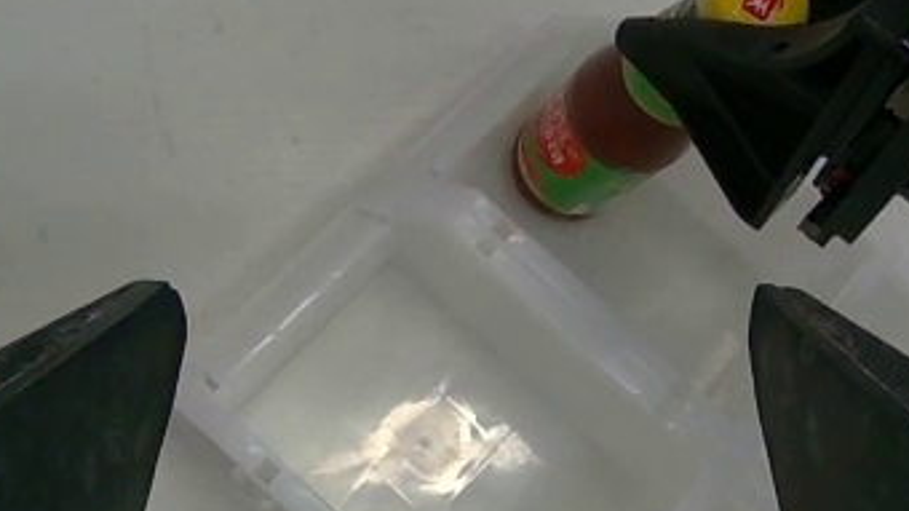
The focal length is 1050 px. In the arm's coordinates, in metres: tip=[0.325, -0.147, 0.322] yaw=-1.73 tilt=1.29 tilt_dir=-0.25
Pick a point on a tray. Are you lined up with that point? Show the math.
Tray: pixel (330, 311)
Spot straight below the gripper: (299, 485)
Gap right in the picture: about 0.013 m
Gap up in the picture: about 0.077 m
Picture right, in the arm's axes = (cos(yaw), sin(yaw)) = (cos(-1.73), sin(-1.73)) = (-0.159, -0.987)
Picture up, in the arm's axes = (-sin(yaw), cos(yaw)) = (0.987, -0.159)
Move = gap right * picture right + gap up * picture up = 0.013 * (-0.159, -0.987) + 0.077 * (0.987, -0.159) = (0.074, -0.025) m
New position = tip + move = (0.325, -0.147) + (0.074, -0.025) = (0.399, -0.172) m
Distance to move = sqrt(0.074^2 + (-0.025)^2) = 0.078 m
Lined up (within 0.02 m)? 0.078 >= 0.02, so no
